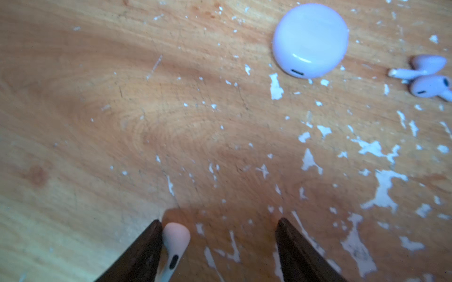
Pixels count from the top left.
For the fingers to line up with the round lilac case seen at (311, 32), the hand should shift 6.2 cm to the right.
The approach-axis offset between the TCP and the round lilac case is 6.1 cm.
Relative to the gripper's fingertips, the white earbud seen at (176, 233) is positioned 2.5 cm to the left, 0.3 cm down and 0.2 cm back.
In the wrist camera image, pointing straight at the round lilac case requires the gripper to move up.
